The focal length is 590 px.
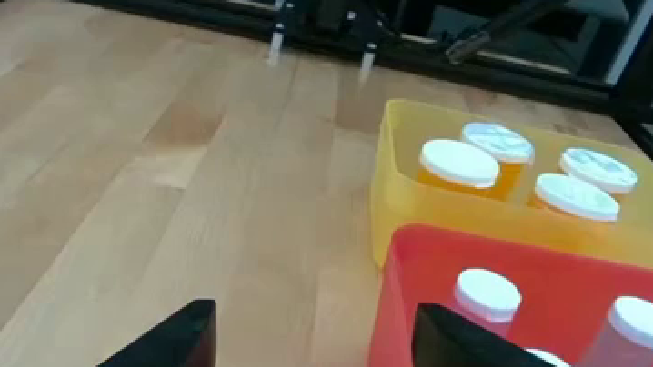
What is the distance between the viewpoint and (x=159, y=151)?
0.426m

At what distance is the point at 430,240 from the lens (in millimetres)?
279

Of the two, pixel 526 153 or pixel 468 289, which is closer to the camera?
pixel 468 289

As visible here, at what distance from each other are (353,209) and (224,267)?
0.119 metres

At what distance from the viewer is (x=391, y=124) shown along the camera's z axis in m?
0.410

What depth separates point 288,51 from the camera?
0.693m

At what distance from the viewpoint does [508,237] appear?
1.077ft

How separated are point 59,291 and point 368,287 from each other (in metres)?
0.170

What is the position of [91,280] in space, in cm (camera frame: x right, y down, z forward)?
(-12.3, 5.1, 29.3)

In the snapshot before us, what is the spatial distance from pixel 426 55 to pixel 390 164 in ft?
1.377

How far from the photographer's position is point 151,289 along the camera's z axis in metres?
0.297

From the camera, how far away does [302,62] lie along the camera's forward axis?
0.671 meters

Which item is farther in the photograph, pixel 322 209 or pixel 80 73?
pixel 80 73

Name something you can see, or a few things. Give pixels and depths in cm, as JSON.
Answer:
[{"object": "yellow bin", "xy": [404, 206], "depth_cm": 32.7}]

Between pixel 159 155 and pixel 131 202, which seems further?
pixel 159 155

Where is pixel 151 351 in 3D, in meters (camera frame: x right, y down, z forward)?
(-0.024, 0.023, 0.078)

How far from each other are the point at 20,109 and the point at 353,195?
0.261 m

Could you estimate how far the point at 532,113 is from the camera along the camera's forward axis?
0.693 m
